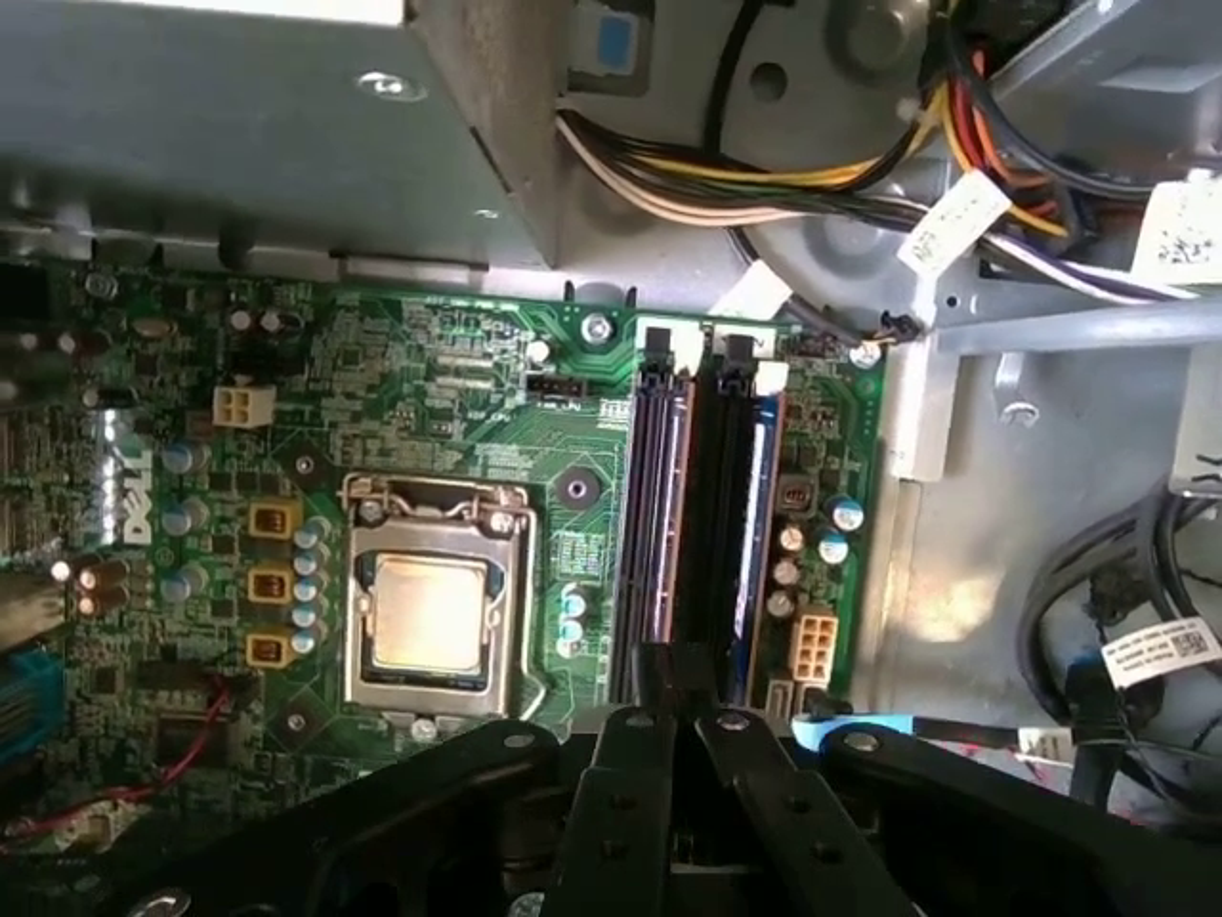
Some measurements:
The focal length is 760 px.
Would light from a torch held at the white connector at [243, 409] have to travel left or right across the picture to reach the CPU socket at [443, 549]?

right

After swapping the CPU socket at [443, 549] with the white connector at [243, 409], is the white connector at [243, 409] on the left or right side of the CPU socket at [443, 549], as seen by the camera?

right

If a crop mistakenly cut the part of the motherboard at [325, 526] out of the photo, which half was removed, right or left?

left

